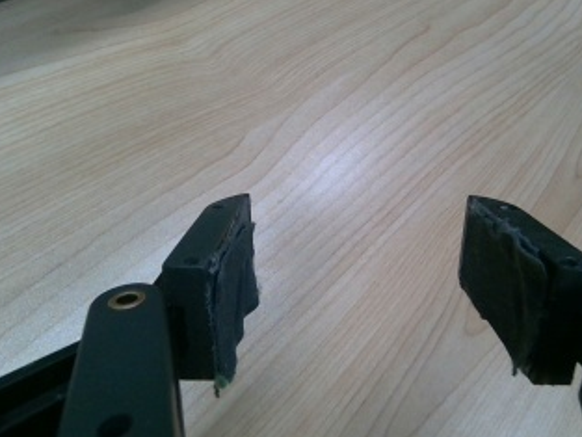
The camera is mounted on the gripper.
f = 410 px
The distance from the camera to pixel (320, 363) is 14.8 cm.
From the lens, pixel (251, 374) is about 14.2 cm away.
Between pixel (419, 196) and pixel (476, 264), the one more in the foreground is pixel (476, 264).
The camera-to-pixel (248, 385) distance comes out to 14.0 cm.
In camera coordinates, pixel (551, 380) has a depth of 7.5 cm.
